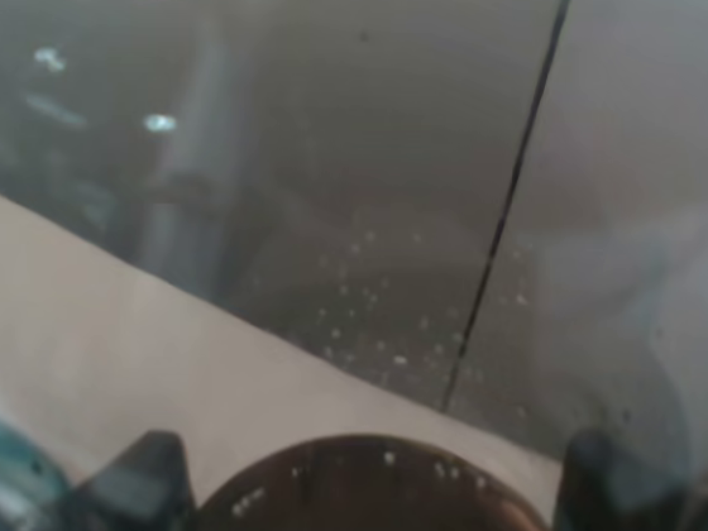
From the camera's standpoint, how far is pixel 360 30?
38.3 cm

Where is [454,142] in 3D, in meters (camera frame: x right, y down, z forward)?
(0.054, -0.066, 0.411)

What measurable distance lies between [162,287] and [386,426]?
0.403 feet

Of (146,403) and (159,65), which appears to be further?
(159,65)

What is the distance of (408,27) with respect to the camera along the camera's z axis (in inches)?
14.67

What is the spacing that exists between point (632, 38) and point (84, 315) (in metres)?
0.270

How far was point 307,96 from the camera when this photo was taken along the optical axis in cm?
42.5

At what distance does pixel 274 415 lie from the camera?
312 mm

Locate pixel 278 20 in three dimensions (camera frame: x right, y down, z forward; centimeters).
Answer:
(-3.9, -12.6, 39.5)

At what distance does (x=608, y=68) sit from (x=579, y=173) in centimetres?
6.0

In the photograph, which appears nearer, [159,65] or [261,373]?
[261,373]

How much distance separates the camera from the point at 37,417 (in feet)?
1.005

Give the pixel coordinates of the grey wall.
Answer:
(326, 152)

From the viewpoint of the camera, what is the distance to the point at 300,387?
322 mm

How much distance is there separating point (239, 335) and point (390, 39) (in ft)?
0.540

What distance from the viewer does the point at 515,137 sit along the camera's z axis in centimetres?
39.6

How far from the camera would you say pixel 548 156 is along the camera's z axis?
1.297ft
